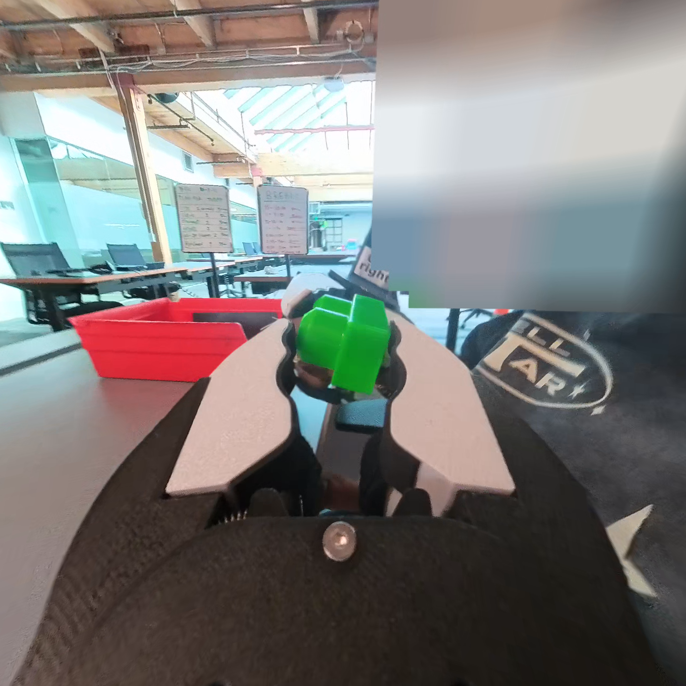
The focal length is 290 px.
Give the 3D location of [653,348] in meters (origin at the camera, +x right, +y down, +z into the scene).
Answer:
(0.173, 0.003, 0.161)

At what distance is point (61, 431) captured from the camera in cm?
33.6

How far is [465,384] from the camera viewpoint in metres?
0.088

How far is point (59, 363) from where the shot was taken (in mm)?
543

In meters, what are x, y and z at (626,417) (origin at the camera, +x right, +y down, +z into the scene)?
(0.152, 0.040, 0.155)

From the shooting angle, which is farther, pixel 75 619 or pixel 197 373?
pixel 197 373

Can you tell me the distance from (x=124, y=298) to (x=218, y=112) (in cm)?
355.3

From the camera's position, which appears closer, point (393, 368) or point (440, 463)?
point (440, 463)

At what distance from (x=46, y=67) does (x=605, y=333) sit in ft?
20.344

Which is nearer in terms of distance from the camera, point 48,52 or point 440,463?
point 440,463

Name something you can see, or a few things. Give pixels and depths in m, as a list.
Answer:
- bench [74,427]: 0.343 m
- green block [343,343]: 0.122 m

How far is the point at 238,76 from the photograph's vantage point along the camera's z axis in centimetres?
350.5

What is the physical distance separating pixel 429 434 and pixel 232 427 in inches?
1.99

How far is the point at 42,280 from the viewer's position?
6.333 ft

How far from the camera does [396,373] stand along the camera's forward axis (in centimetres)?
10.2

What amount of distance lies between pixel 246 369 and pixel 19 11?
5995 millimetres

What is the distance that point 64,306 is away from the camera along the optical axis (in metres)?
2.367

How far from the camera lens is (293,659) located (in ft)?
0.125
